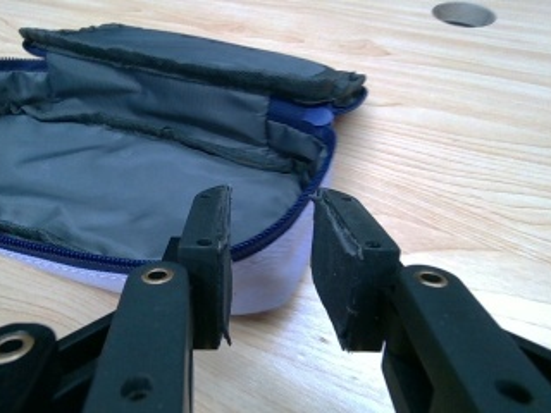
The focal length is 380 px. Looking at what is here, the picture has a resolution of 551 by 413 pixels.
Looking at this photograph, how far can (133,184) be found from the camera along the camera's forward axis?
0.191 m

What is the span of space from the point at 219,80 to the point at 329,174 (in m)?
0.077

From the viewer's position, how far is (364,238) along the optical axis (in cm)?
7.8

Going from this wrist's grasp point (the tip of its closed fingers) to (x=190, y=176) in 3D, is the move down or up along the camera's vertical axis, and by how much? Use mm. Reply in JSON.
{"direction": "up", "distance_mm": 22}

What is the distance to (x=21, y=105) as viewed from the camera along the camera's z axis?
0.717 feet

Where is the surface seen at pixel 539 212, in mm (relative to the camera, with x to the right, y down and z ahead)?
(129, 3, 195)

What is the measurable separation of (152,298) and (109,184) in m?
0.146

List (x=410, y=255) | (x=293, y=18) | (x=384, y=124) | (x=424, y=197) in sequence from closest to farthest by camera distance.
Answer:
(x=410, y=255) → (x=424, y=197) → (x=384, y=124) → (x=293, y=18)

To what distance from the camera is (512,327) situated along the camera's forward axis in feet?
0.514

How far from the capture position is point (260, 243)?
0.105 metres

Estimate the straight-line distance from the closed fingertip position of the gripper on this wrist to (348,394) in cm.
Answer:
7.2

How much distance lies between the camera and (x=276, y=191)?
0.190 metres

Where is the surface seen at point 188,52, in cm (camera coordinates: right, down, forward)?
(-4.8, -8.5, 20.2)

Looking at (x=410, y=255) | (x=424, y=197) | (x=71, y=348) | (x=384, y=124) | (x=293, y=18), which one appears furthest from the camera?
(x=293, y=18)

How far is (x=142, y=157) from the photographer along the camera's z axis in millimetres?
204

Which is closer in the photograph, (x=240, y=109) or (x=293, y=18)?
(x=240, y=109)

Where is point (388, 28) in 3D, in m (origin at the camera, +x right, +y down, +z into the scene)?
(0.093, -0.148, 0.318)

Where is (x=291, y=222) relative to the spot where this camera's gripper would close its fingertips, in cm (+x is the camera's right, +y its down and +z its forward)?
(0.6, -0.1, 0.5)

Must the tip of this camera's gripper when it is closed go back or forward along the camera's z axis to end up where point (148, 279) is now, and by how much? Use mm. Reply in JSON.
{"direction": "back", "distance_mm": 45}

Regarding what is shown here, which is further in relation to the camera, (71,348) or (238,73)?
(238,73)

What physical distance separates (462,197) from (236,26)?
0.232 meters

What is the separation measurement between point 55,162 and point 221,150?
9.2 cm

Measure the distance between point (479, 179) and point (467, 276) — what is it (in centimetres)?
6.3

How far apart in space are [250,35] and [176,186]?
181mm

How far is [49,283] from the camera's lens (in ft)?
0.527

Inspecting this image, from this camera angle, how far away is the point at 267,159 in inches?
7.87

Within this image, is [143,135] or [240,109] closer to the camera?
[240,109]
